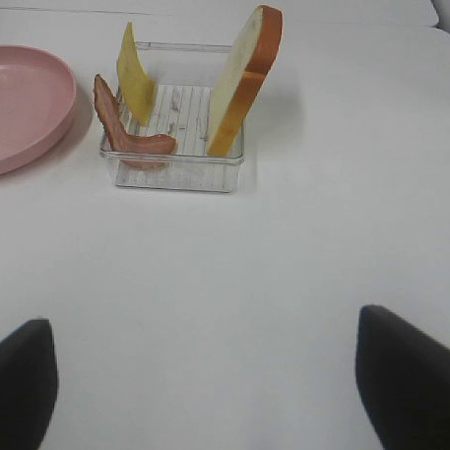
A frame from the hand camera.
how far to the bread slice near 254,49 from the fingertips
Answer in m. The fingertips are 0.353 m from the bread slice near 254,49.
